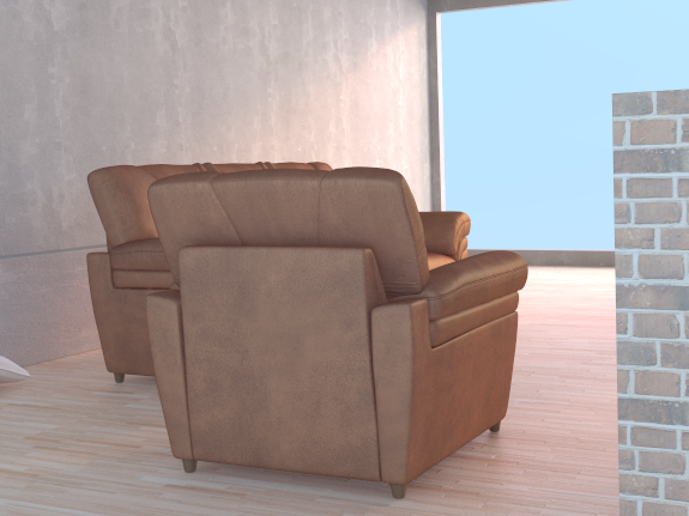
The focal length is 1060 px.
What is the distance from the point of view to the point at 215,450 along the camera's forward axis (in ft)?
10.5

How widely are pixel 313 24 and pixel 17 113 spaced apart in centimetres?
309

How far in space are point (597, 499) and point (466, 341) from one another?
590 mm

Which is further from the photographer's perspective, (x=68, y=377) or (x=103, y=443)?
(x=68, y=377)

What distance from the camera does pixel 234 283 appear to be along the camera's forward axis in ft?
10.0

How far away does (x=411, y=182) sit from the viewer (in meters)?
9.49

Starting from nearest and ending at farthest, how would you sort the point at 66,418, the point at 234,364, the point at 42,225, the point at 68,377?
the point at 234,364, the point at 66,418, the point at 68,377, the point at 42,225

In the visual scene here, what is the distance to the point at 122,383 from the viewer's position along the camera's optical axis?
4.72 metres

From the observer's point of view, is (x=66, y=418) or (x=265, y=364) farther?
(x=66, y=418)

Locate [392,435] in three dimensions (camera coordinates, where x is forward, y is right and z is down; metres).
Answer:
(2.90, 0.13, 0.48)

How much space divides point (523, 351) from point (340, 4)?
4.06 meters

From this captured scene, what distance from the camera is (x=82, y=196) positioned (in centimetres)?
579

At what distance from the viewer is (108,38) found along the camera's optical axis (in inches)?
234

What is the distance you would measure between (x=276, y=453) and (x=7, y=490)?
0.81 meters

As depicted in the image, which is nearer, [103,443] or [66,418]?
[103,443]

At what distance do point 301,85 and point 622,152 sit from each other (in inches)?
226

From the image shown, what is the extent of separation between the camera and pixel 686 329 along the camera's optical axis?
7.14 feet

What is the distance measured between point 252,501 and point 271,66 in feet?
16.0

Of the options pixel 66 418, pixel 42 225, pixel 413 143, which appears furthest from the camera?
pixel 413 143

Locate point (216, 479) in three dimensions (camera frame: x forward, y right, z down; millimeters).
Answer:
(3208, -382, 660)

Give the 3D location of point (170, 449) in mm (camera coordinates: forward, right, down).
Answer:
(3572, -576, 636)

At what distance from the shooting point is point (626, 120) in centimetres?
219

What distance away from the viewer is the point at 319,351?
2957mm
